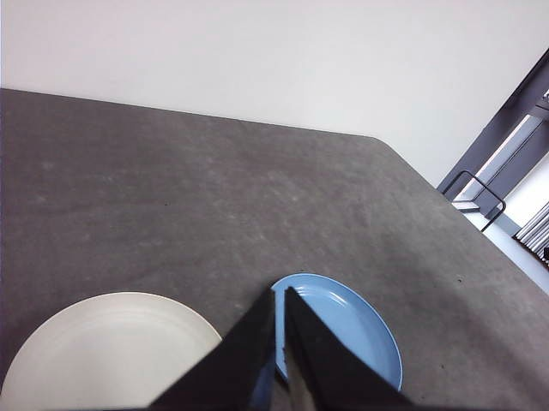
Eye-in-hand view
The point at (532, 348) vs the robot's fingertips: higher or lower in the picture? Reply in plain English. In the picture, the point at (532, 348) appears lower than the robot's fingertips.
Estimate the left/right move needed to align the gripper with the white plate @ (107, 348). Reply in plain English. For the fingers to line up with the white plate @ (107, 348), the hand should shift 175 mm to the left.
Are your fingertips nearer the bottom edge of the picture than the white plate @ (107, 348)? No.
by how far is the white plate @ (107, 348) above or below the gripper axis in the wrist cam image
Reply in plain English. From the hand camera's perspective, the white plate @ (107, 348) is offset from the gripper centerline by 201 mm down.
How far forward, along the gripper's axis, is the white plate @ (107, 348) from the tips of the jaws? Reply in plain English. Only counting the approach direction, the white plate @ (107, 348) is forward of the fingertip plane by 214 mm.
